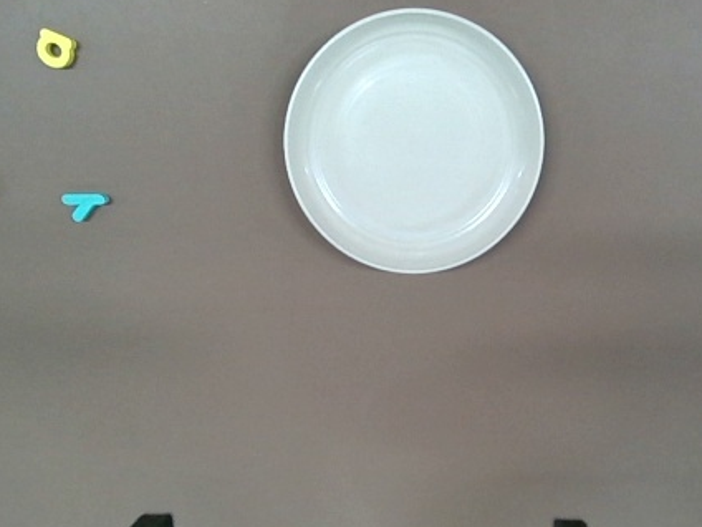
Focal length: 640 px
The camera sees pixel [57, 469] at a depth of six hundred twenty-eight millimetres.
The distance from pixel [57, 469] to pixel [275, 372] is two hundred forty millimetres.
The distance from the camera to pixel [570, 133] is five hundred one millimetres.
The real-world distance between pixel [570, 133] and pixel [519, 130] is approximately forty-six millimetres.
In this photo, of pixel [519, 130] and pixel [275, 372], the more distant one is pixel [275, 372].
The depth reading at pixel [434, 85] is four hundred ninety-seven millimetres.
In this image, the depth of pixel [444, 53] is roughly four hundred eighty-six millimetres.
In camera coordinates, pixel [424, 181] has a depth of five hundred eighteen millimetres.
